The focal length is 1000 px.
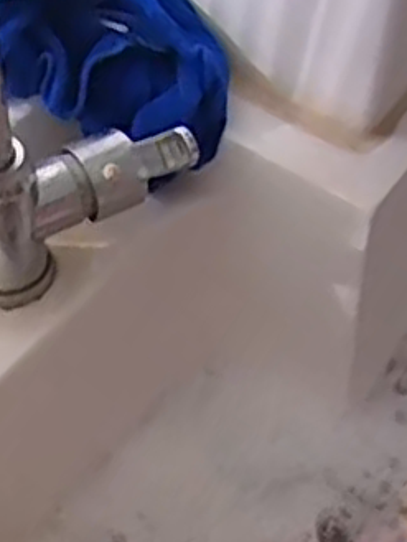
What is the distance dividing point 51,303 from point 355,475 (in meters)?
0.216

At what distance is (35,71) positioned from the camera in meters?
0.547

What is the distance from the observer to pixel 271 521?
606mm

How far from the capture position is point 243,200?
23.06 inches

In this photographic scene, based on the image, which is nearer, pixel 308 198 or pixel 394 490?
pixel 308 198

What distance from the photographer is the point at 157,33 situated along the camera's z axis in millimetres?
566

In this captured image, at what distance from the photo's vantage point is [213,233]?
0.606 m

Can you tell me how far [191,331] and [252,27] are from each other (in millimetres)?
196

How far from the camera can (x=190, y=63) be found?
22.01 inches

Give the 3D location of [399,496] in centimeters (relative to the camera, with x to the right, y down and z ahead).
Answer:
(12.0, 13.7, 61.6)

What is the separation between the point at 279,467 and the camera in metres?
0.621

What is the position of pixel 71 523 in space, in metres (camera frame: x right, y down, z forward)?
(-0.075, 0.143, 0.589)

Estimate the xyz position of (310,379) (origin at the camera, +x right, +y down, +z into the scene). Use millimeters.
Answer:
(67, 67, 626)

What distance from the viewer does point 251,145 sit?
570 mm

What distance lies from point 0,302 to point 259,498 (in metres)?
0.201

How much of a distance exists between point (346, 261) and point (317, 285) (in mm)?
30

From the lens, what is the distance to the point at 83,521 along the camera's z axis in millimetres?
590

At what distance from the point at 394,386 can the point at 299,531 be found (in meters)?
0.129

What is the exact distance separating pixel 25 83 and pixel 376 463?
31.4 cm
